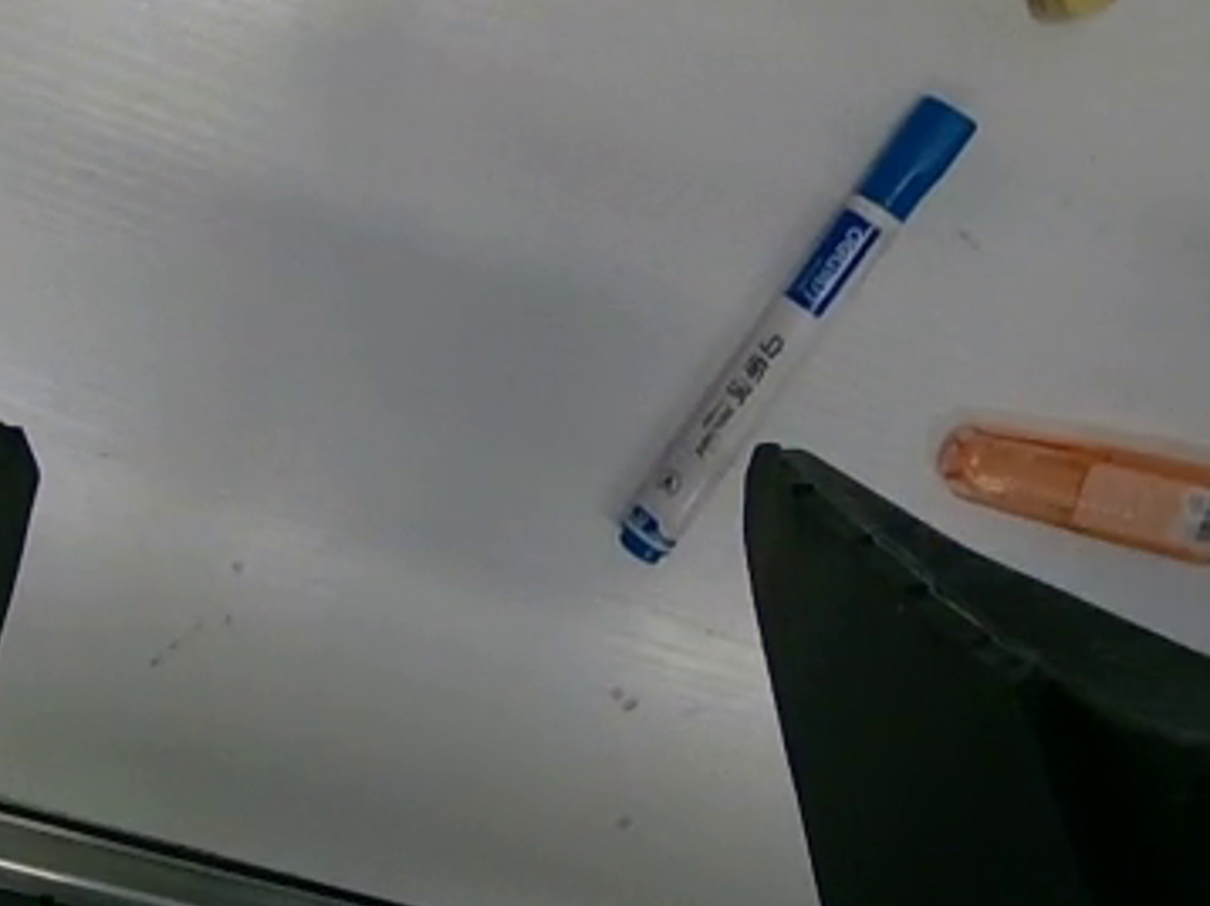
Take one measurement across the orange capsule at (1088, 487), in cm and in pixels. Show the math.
Real size ≈ 2.8 cm
Opposite edges: (1077, 533), (1101, 438)
Size in the image = √((1101 - 1077)² + (533 - 438)²) = 98 px
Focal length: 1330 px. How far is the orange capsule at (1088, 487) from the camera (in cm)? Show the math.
Distance from the camera = focal length × real size / size in the image = 1330 × 2.8 / 98 = 38.0 cm
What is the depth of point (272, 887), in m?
0.394
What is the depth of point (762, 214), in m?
0.350
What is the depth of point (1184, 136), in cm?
35.1
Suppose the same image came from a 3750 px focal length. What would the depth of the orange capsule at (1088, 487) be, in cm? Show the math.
Distance from the camera = focal length × real size / size in the image = 3750 × 2.8 / 98 = 107.1 cm
